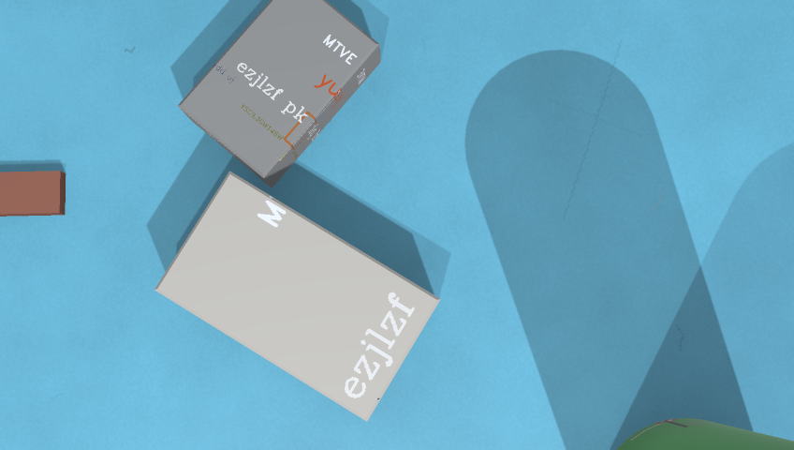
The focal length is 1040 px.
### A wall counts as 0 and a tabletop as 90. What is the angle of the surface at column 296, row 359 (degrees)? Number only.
90

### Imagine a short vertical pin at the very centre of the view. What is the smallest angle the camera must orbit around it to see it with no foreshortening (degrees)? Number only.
83

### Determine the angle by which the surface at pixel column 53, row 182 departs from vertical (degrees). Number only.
90

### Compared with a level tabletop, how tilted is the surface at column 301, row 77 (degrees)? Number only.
0

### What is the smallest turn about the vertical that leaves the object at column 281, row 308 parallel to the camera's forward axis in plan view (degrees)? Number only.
57

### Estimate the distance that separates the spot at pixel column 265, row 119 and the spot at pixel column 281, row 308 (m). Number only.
0.05

